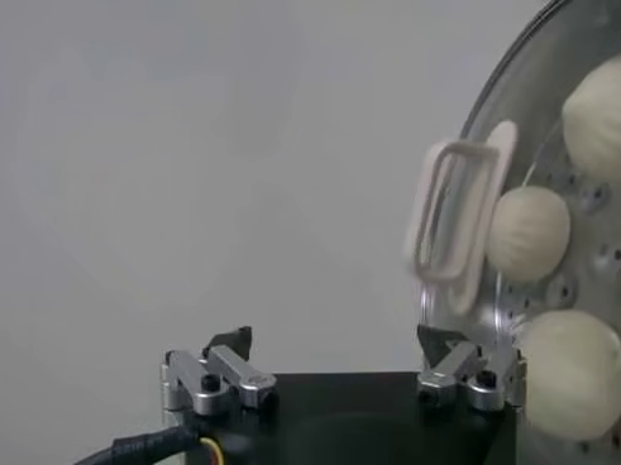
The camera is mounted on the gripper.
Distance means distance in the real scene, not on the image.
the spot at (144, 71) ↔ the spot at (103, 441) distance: 54.7 cm
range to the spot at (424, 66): 58.1 cm
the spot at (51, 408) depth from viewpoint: 61.8 cm
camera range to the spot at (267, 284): 61.8 cm
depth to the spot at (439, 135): 59.3 cm
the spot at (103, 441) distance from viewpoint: 62.6 cm
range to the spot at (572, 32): 28.5 cm
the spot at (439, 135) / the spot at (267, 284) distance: 33.0 cm
